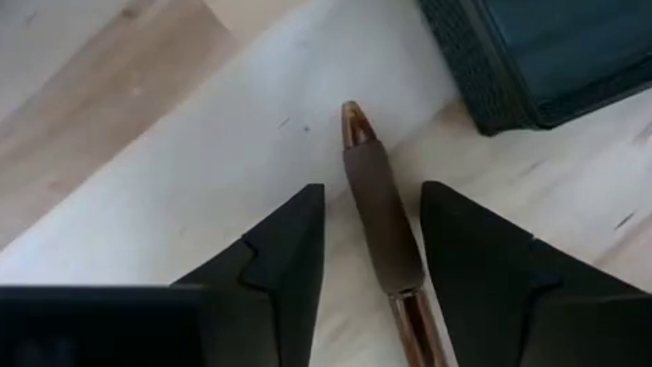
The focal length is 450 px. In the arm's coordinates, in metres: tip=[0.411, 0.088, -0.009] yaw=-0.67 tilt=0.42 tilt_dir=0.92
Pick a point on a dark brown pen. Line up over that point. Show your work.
Dark brown pen: at (366, 185)
Spot straight below the gripper: (376, 204)
Gap right in the image ≈ -0.003 m
Gap up in the image ≈ 0.005 m
Image right, in the arm's axes = (cos(yaw), sin(yaw)) = (cos(-0.67), sin(-0.67)) = (0.784, -0.621)
Image up, in the arm's axes = (-sin(yaw), cos(yaw)) = (0.621, 0.784)
Move = gap right · image right + gap up · image up = -0.003 · (0.784, -0.621) + 0.005 · (0.621, 0.784) = (0.001, 0.006) m
Target = tip + move = (0.411, 0.088) + (0.001, 0.006) = (0.412, 0.094) m
Length of the move = √(0.001² + 0.006²) = 0.006 m
Lined up before moving (within 0.02 m)? 0.006 < 0.02, so yes
